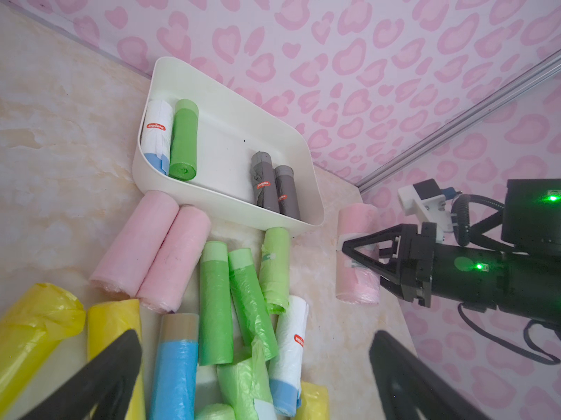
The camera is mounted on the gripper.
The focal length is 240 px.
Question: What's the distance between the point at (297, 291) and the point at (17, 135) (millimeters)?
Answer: Approximately 464 mm.

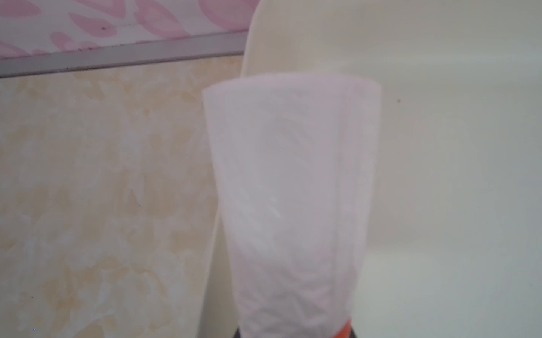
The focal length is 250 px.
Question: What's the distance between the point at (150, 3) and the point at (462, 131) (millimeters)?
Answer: Approximately 260 mm.

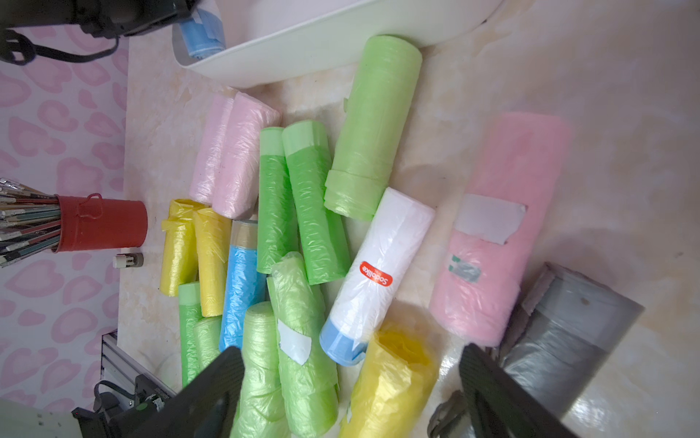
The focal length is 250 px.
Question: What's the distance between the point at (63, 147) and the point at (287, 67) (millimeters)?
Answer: Approximately 627 mm.

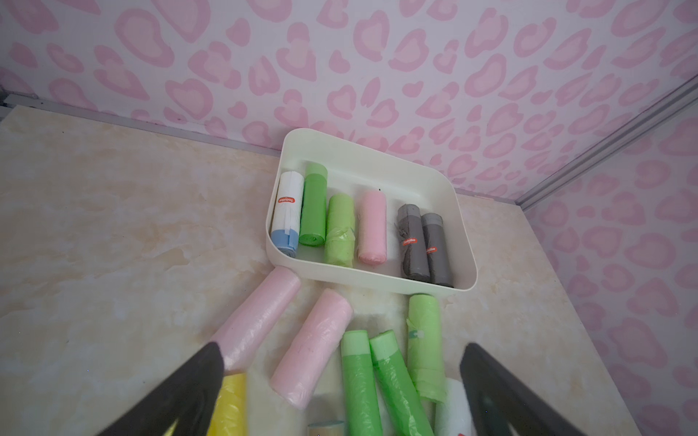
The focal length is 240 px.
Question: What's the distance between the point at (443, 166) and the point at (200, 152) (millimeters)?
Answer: Approximately 543 mm.

